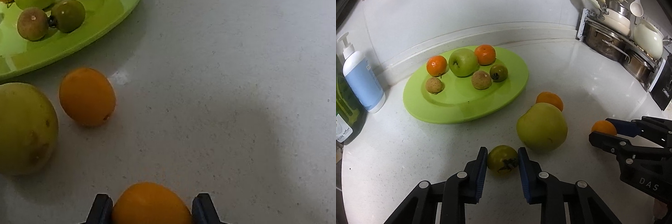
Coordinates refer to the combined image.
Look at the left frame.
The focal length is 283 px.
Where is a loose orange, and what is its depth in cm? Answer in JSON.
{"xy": [87, 96], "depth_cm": 15.3}
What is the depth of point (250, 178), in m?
0.145
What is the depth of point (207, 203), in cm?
10.9
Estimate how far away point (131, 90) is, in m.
0.186
